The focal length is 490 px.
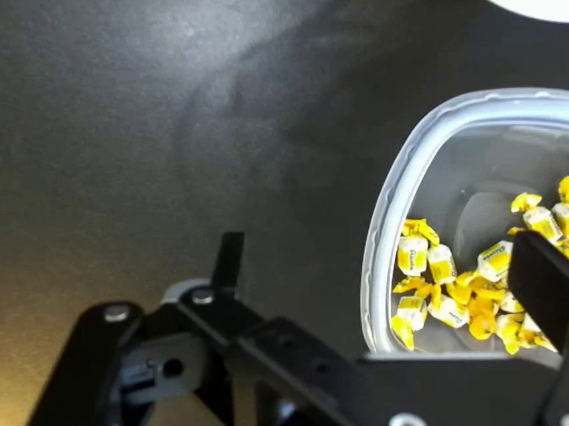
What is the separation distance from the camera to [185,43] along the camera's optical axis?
0.281 meters

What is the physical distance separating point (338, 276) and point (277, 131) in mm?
103

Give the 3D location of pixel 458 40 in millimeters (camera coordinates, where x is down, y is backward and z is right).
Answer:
(-99, -274, 99)

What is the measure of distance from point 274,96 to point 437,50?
0.319ft

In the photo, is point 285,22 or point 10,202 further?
point 10,202

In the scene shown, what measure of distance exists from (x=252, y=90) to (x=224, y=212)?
7.8 centimetres

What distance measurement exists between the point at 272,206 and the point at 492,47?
15.9 cm

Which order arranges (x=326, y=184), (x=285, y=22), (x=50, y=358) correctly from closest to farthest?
(x=285, y=22) → (x=326, y=184) → (x=50, y=358)

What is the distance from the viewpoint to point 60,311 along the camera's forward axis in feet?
1.102

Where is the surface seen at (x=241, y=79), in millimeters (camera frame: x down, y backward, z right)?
(-79, -286, -25)

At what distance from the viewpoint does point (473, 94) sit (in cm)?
27.9

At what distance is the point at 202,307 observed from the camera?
10.9cm

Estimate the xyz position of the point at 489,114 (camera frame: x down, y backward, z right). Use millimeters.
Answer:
(-50, -241, 103)

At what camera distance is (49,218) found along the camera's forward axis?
0.316m

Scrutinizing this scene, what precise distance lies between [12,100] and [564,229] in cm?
34.1

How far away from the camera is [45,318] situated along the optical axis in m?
0.338

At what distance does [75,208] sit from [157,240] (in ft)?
0.181

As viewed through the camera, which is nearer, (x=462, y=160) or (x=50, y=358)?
(x=462, y=160)

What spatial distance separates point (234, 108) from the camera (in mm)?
291

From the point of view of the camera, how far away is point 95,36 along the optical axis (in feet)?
0.924

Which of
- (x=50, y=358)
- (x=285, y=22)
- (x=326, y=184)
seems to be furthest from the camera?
(x=50, y=358)

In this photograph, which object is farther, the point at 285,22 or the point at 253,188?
the point at 253,188

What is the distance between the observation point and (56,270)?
1.072 feet
